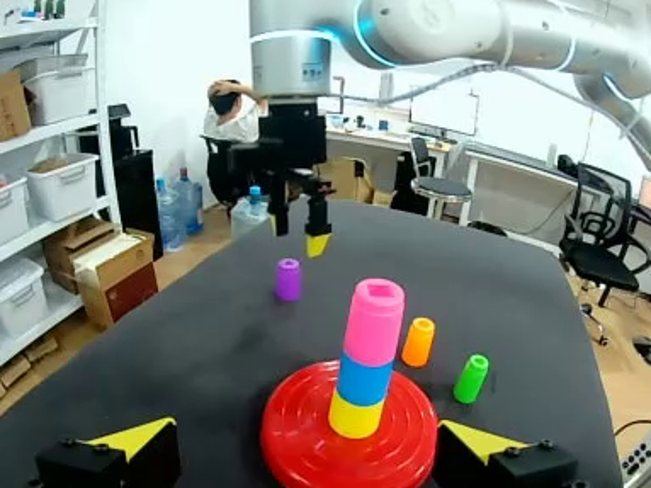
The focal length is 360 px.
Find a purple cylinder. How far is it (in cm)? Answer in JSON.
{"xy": [288, 272], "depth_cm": 51.2}
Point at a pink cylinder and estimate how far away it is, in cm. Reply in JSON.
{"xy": [374, 322], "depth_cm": 24.6}
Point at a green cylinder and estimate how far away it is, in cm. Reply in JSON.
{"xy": [473, 374], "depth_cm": 35.1}
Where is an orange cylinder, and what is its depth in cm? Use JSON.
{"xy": [420, 335], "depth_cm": 40.5}
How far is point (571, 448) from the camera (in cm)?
30.4
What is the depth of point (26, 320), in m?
1.25
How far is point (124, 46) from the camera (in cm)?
168.1
